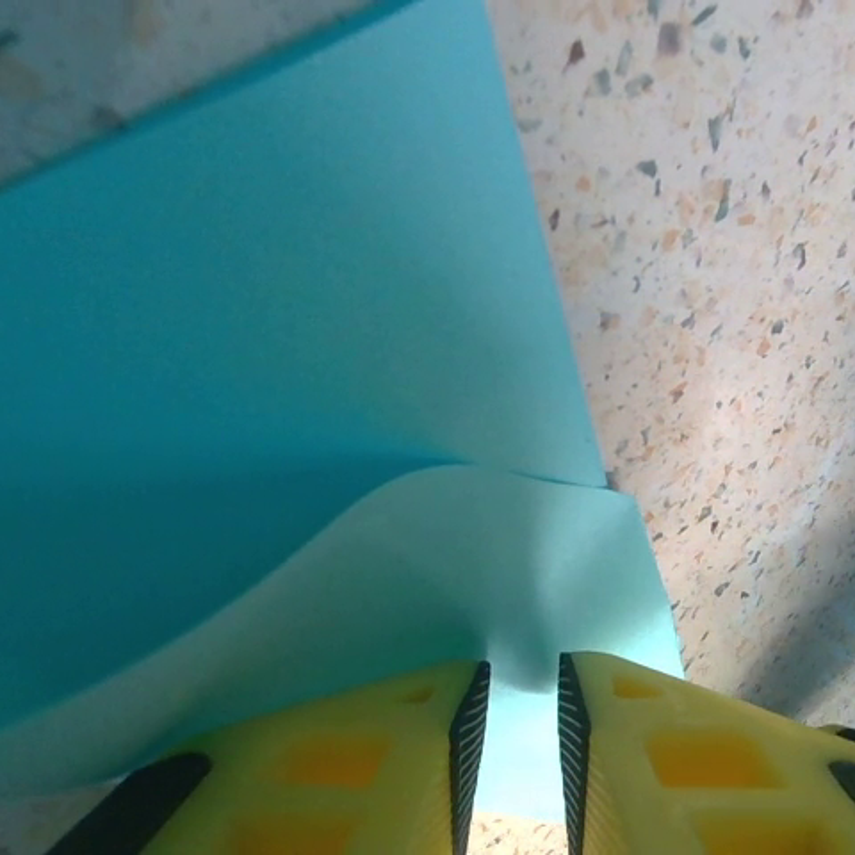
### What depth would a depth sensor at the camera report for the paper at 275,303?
5.3 cm.

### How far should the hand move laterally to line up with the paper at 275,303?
Maybe 1.9 cm to the left.

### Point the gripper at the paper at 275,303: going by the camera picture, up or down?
Camera frame says up.

